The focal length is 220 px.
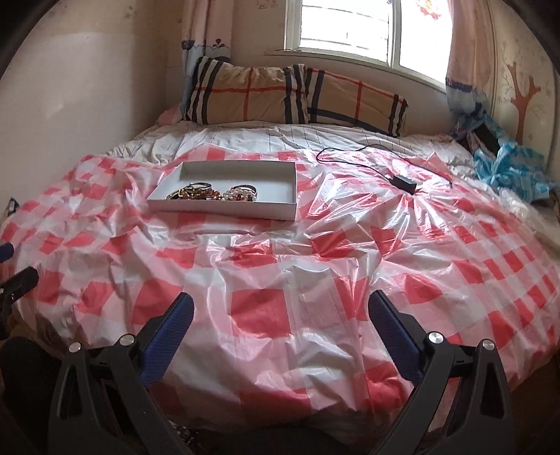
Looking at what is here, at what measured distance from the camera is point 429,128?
1.004 meters

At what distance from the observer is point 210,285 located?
213 mm

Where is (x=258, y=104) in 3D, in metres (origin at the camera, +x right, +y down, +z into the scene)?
(-0.109, -0.633, 0.903)

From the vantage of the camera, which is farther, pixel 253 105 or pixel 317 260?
pixel 253 105

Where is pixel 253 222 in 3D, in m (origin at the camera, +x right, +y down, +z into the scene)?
(-0.046, -0.020, 0.360)

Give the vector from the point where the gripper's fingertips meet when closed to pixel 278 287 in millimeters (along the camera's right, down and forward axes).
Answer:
(-4, 21, 98)

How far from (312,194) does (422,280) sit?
0.884 feet

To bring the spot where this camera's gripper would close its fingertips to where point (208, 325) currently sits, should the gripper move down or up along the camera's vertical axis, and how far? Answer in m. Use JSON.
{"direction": "down", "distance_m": 0.042}

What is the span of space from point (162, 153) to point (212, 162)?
1.210ft

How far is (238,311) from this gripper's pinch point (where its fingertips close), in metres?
0.091

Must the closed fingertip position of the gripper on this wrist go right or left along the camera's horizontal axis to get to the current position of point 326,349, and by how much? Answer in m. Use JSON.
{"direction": "right", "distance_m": 0.040}

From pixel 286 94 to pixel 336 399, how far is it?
3.652ft

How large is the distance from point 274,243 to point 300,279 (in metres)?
0.092

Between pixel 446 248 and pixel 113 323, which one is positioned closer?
pixel 113 323

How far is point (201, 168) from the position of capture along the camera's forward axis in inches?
19.57

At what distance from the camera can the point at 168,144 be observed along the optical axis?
0.762 m

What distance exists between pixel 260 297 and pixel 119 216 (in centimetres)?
33.5

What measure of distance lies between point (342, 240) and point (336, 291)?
0.365ft

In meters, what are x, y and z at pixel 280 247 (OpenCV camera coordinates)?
(-0.001, 0.019, 0.307)

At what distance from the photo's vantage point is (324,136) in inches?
33.11

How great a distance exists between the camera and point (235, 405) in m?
0.135

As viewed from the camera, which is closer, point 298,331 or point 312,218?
point 298,331

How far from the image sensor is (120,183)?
0.429m

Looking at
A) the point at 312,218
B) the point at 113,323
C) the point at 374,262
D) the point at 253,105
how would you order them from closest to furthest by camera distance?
the point at 113,323 < the point at 374,262 < the point at 312,218 < the point at 253,105

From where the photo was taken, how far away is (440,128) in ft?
3.253

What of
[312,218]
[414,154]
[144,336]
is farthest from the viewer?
[414,154]

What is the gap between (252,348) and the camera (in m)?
0.168
